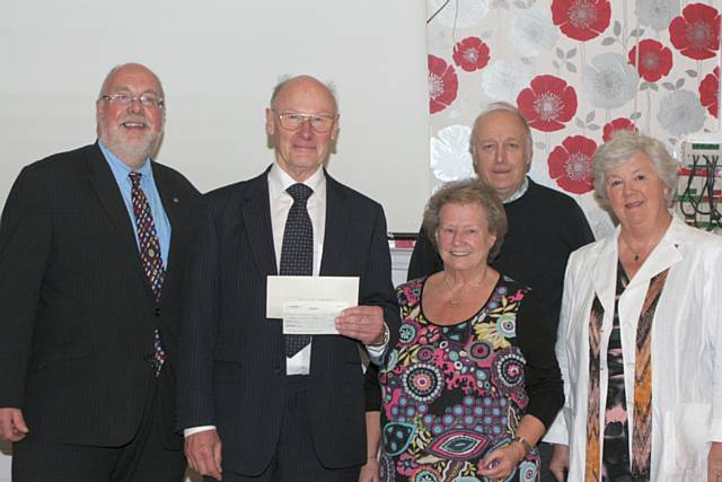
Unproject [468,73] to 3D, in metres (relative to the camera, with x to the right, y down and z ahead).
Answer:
(0.51, -0.80, 4.16)

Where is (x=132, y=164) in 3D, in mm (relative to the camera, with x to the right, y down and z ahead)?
(-808, -271, 3084)

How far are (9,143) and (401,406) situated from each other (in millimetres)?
2597

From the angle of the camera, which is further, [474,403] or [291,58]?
[291,58]

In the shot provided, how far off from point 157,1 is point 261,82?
2.10 ft

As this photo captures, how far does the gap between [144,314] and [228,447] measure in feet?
1.85

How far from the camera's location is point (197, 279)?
2670mm

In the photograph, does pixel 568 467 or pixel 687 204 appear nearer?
pixel 568 467

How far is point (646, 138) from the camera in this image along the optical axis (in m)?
3.04

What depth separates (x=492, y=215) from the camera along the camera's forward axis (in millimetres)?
2918

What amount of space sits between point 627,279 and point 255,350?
1.30m

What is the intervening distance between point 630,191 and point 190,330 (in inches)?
60.5

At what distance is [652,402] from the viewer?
2.85 m

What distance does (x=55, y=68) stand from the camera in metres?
4.27

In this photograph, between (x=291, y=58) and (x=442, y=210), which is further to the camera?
(x=291, y=58)

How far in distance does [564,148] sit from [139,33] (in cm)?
214

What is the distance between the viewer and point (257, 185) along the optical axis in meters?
2.79

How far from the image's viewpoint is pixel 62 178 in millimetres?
2881

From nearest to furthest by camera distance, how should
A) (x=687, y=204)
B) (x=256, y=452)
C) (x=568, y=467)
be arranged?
(x=256, y=452)
(x=568, y=467)
(x=687, y=204)

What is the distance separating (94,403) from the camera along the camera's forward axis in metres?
2.84

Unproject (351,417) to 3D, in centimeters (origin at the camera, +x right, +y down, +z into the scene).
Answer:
(-3, 55, 274)

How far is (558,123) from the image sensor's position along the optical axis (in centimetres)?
417

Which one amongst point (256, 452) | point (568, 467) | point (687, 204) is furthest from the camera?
point (687, 204)
